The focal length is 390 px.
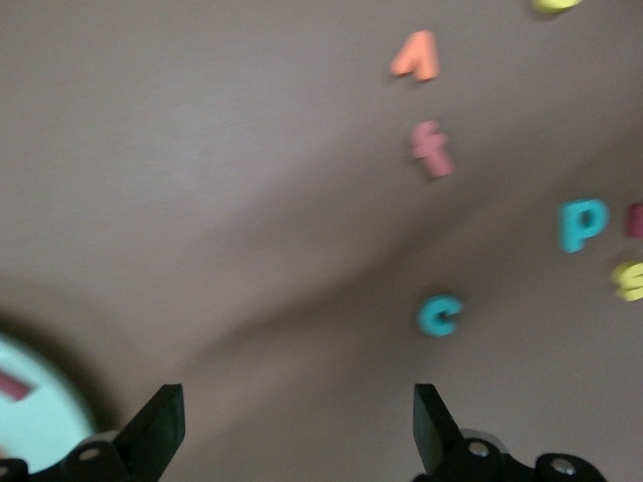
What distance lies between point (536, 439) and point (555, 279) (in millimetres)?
119

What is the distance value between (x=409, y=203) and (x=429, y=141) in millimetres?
38

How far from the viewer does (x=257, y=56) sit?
0.218 meters

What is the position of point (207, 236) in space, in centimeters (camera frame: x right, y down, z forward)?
(-7.1, -0.5, 23.5)

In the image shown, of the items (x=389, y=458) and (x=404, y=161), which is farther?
(x=389, y=458)

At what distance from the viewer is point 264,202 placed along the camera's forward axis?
233 millimetres

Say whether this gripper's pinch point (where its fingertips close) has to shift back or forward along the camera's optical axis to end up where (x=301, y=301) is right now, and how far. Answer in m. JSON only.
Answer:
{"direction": "forward", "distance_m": 0.082}

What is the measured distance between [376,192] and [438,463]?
15.6 centimetres

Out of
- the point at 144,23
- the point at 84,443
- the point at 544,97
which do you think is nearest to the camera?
the point at 84,443

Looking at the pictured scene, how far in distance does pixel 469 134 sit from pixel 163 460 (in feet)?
0.736

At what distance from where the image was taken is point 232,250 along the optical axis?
0.779ft

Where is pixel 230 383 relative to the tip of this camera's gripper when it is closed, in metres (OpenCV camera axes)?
(-0.051, 0.028, 0.089)

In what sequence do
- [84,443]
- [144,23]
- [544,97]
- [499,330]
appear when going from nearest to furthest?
[84,443]
[144,23]
[544,97]
[499,330]

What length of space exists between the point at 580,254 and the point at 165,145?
0.268m

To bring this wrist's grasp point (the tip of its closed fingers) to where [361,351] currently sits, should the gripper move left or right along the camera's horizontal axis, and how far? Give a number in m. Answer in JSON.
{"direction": "right", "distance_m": 0.034}

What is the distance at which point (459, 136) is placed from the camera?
0.233 meters

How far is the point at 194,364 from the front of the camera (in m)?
0.249

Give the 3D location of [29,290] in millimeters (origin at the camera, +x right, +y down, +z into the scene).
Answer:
(-178, 27, 233)

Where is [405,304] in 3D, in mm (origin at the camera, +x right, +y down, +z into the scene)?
(52, 38, 251)

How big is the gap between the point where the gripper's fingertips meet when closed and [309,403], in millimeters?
105

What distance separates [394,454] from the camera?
27.2 centimetres

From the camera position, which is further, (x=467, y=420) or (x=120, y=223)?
(x=467, y=420)

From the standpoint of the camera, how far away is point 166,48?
214mm

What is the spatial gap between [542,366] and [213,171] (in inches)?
9.93

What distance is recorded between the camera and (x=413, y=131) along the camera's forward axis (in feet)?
0.759

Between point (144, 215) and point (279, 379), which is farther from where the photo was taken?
point (279, 379)

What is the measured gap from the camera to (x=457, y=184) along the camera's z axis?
9.40 inches
